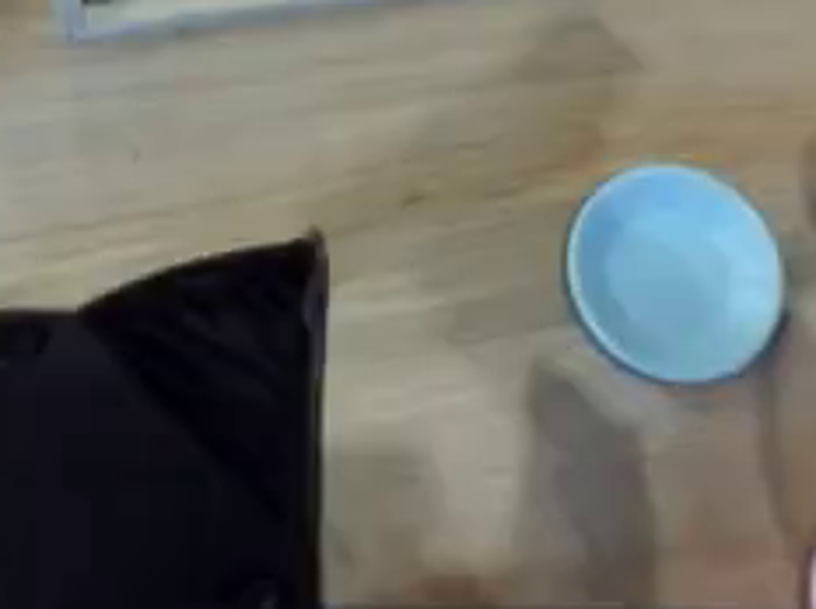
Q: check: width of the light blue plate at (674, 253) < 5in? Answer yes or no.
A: yes
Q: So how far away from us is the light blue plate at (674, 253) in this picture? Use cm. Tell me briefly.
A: The range from the camera to the light blue plate at (674, 253) is 46.3cm.
